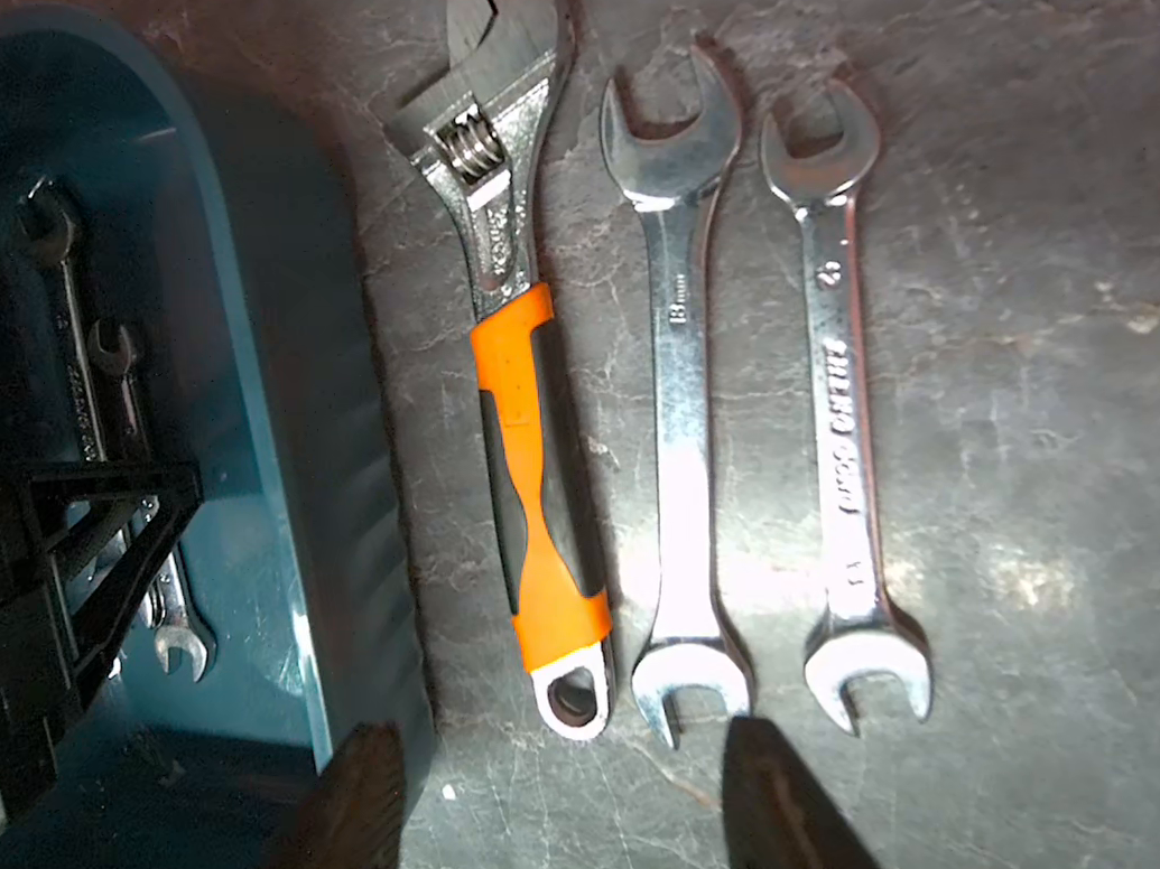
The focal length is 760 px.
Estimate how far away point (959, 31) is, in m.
0.17
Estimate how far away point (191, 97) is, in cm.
16.2
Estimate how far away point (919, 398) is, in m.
0.18
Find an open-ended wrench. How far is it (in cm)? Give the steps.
Position in the image: (861, 644)
Edge pixels: (818, 151), (867, 674)
Span in pixels = √((867 − 818)² + (674 − 151)²) = 525 px
True span ≈ 12.2 cm
Depth = focal length × true span / span in pixels = 760 × 12.2 / 525 = 17.7 cm
